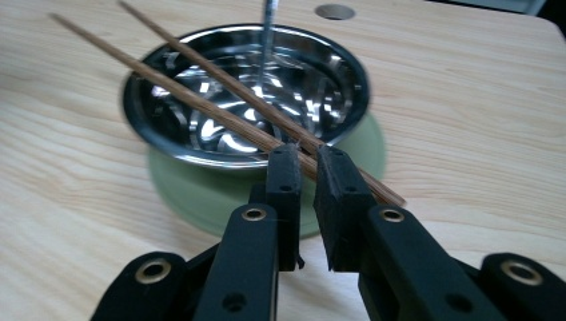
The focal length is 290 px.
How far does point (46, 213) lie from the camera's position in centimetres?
16.2

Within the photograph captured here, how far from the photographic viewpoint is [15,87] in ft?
0.79

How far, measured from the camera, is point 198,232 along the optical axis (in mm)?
156

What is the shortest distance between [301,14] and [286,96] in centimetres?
19.3

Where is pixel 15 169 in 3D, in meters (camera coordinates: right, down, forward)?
(-0.170, 0.006, 0.183)

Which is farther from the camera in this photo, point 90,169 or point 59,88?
point 59,88

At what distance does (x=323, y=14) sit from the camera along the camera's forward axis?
1.152ft

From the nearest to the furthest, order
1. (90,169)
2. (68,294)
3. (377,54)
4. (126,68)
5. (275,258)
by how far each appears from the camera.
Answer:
(275,258)
(68,294)
(90,169)
(126,68)
(377,54)

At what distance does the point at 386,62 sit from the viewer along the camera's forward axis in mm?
277

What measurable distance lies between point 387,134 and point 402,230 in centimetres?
15.6

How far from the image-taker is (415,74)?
263 mm

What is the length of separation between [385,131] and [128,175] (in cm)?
17.6

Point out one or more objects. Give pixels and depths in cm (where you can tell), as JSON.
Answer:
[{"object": "chopsticks", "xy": [198, 100]}, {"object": "steel bowl", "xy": [334, 74], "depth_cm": 18.7}]

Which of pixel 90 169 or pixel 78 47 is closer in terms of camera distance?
pixel 90 169

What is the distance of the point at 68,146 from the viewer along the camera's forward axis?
197 mm

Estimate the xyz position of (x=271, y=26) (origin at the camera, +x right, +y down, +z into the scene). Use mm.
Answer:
(-8, -95, 206)

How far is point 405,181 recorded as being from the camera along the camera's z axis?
181 millimetres

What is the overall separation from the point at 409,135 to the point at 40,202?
0.24m
